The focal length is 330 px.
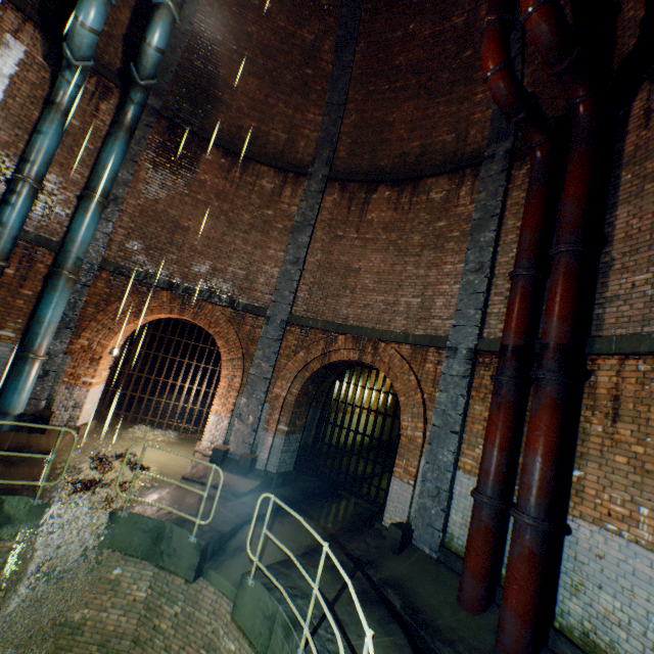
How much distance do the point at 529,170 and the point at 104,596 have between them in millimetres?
11750

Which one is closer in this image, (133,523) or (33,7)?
(133,523)

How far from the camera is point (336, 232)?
10445mm

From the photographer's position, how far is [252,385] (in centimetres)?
966

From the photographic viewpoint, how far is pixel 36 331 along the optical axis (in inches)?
311

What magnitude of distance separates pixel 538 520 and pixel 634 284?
379cm

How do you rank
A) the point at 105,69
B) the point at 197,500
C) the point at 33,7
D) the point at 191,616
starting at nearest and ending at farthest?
the point at 191,616
the point at 197,500
the point at 33,7
the point at 105,69

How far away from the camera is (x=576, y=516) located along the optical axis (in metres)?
4.78

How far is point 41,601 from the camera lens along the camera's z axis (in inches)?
234

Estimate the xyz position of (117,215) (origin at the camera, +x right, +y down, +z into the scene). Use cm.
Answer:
(-589, -314, 916)

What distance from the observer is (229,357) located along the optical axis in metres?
10.0

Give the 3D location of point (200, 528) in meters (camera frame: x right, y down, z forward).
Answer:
(-2.38, 3.80, 6.16)

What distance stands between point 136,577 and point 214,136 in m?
11.7

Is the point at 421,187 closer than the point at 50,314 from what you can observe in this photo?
No

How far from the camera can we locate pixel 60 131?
8070mm

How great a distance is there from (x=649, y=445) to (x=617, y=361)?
3.99 ft

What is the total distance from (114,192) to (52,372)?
5099 millimetres

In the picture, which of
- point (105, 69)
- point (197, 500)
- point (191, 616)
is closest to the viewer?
point (191, 616)

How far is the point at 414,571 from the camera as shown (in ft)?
20.0

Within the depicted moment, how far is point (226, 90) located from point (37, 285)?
8.18 m

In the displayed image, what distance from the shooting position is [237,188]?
10.8m

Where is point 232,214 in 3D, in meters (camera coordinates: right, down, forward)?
(-3.07, -3.67, 10.62)
